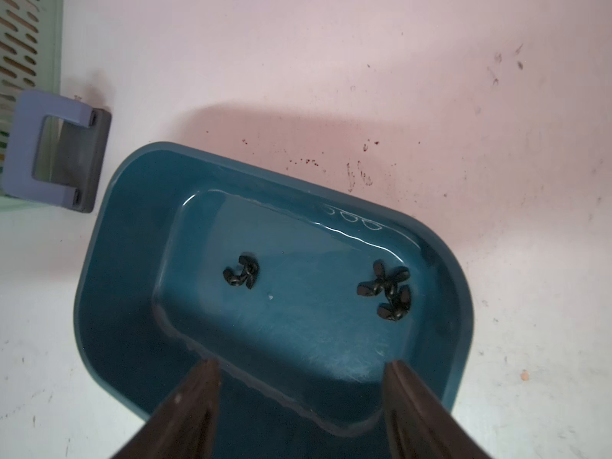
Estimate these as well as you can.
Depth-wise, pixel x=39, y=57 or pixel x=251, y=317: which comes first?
pixel x=251, y=317
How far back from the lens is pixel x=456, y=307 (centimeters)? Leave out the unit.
13.0
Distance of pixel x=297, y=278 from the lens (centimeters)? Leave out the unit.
21.5
